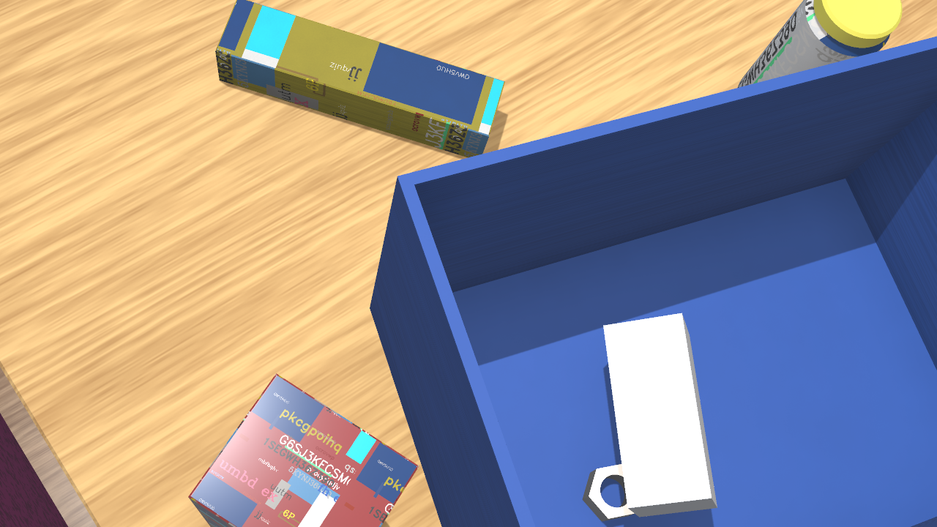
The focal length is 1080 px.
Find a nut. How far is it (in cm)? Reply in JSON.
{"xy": [596, 498], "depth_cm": 68.7}
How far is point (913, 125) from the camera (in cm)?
72.4
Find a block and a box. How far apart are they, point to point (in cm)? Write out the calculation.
Block: at (659, 416), depth ≈ 65.0 cm
Box: at (357, 79), depth ≈ 73.6 cm
Gap in the image plane ≈ 29.0 cm
Depth gap = 73.6 - 65.0 = 8.6 cm
Distance = sqrt(gap in the image plane^2 + depth gap^2) = sqrt(29.0^2 + 8.6^2) = 30.2 cm
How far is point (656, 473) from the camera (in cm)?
64.0
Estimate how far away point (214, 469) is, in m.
0.467
